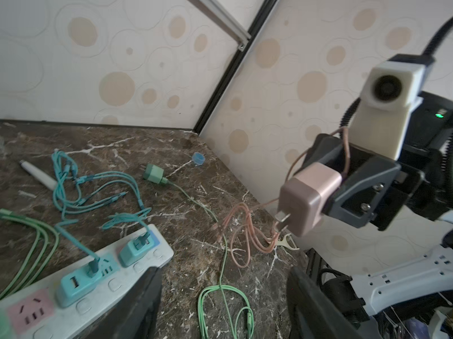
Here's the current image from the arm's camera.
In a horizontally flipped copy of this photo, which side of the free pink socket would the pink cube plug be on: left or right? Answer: left
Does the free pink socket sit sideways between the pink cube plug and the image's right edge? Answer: no
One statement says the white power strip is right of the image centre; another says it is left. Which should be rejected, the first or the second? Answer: the first
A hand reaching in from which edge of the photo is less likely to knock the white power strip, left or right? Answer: right
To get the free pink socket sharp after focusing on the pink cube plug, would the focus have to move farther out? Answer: yes
